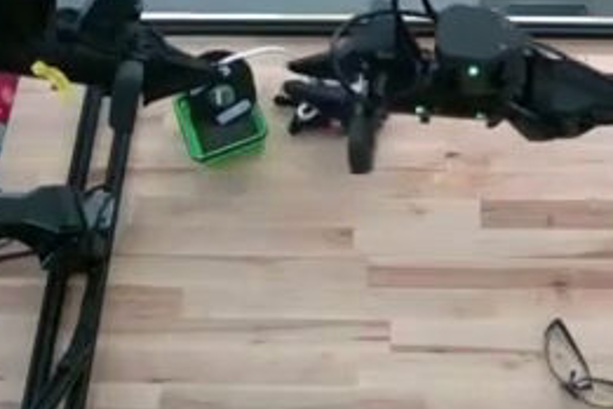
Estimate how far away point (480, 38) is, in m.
0.640
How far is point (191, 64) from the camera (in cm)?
69.6
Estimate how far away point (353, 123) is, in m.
0.682
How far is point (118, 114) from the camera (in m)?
0.612
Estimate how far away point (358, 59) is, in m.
0.750
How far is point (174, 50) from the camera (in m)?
0.704
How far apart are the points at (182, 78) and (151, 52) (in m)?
0.041
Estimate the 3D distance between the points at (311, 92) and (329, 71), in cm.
4.4
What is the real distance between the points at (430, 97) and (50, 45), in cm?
33.8
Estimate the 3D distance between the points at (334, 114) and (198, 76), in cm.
13.5
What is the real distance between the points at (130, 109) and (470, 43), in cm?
28.8
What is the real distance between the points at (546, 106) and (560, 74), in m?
0.038
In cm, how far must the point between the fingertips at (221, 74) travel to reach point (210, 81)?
1.4
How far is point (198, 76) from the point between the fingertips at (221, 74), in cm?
2.5
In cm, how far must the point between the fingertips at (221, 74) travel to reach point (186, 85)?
3.7
